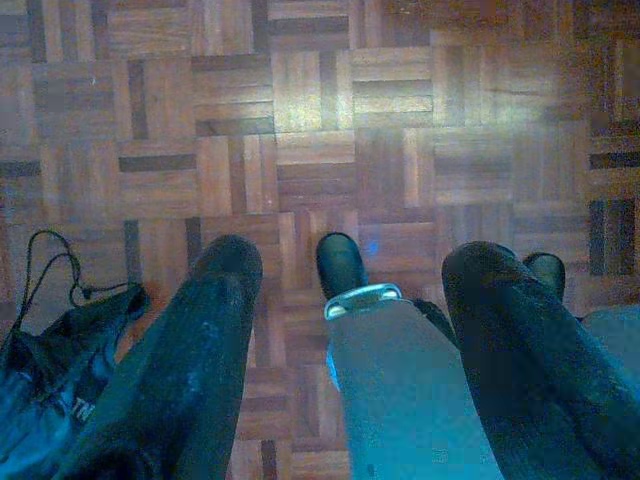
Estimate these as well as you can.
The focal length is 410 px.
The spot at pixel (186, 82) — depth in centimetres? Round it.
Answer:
Around 65 cm
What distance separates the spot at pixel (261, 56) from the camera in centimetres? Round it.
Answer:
Around 64 cm
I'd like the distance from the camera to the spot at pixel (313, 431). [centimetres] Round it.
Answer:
Around 70 cm
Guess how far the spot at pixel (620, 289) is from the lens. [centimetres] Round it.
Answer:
Around 67 cm
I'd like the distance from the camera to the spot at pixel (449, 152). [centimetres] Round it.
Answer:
Around 66 cm
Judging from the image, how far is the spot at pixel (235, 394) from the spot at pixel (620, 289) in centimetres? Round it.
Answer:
Around 79 cm
